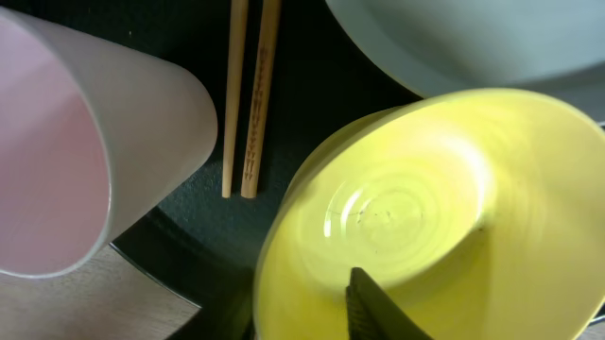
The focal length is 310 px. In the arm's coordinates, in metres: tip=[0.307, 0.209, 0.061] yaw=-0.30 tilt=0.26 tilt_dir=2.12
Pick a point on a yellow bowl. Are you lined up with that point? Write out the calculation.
Yellow bowl: pixel (446, 195)
Where the gripper would land: (323, 213)
Offset right in the picture ≈ 0.057 m
Offset up in the picture ≈ 0.010 m
Picture right, in the arm's axes = (cos(yaw), sin(yaw)) = (cos(-0.30), sin(-0.30)) = (0.955, -0.296)
Picture up, in the arm's axes = (-sin(yaw), cos(yaw)) = (0.296, 0.955)
Move = offset right · picture right + offset up · picture up = 0.057 · (0.955, -0.296) + 0.010 · (0.296, 0.955) = (0.057, -0.007) m
Goal = tip + move = (0.307, 0.209) + (0.057, -0.007) = (0.364, 0.202) m
Distance to move = √(0.057² + (-0.007)²) = 0.057 m
Lined up (within 0.02 m)? 0.057 ≥ 0.02, so no
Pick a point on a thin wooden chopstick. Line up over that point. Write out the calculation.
Thin wooden chopstick: pixel (236, 59)
Where the gripper would land: (323, 213)
Offset right in the picture ≈ -0.043 m
Offset up in the picture ≈ 0.071 m
Picture right, in the arm's axes = (cos(yaw), sin(yaw)) = (cos(-0.30), sin(-0.30)) = (0.955, -0.296)
Picture up, in the arm's axes = (-sin(yaw), cos(yaw)) = (0.296, 0.955)
Move = offset right · picture right + offset up · picture up = -0.043 · (0.955, -0.296) + 0.071 · (0.296, 0.955) = (-0.020, 0.081) m
Goal = tip + move = (0.307, 0.209) + (-0.020, 0.081) = (0.287, 0.290) m
Distance to move = √((-0.020)² + 0.081²) = 0.083 m
Already lined up (within 0.02 m)? 0.083 ≥ 0.02, so no
